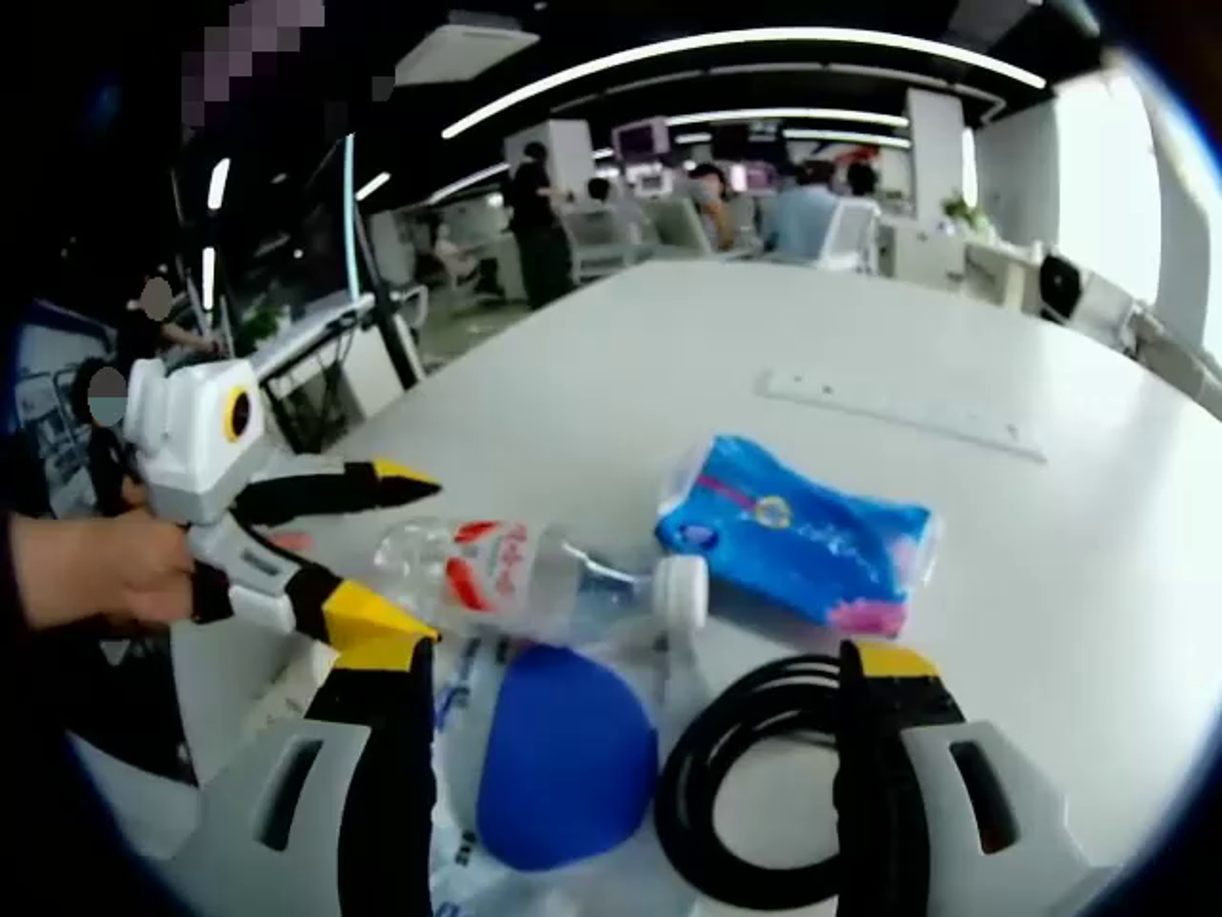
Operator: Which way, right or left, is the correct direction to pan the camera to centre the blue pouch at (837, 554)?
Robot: Right.
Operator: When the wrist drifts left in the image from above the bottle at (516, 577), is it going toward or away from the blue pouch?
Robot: Away from.
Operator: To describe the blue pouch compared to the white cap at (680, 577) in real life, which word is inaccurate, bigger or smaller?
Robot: Smaller.
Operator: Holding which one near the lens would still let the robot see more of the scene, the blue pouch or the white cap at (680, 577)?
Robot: The white cap.
